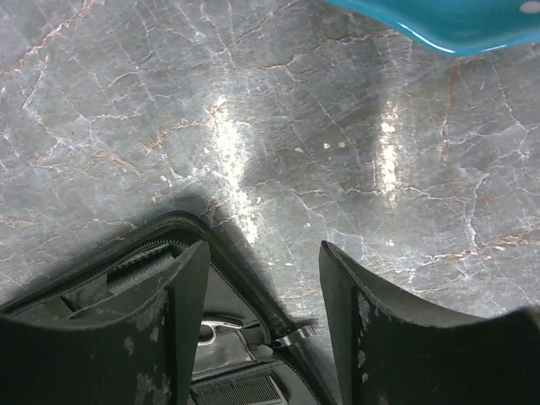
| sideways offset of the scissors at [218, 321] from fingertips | left by 3.0 centimeters |
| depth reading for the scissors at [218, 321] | 20.7 centimeters |
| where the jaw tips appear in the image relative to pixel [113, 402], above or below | above |
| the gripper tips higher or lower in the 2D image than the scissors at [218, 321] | higher |
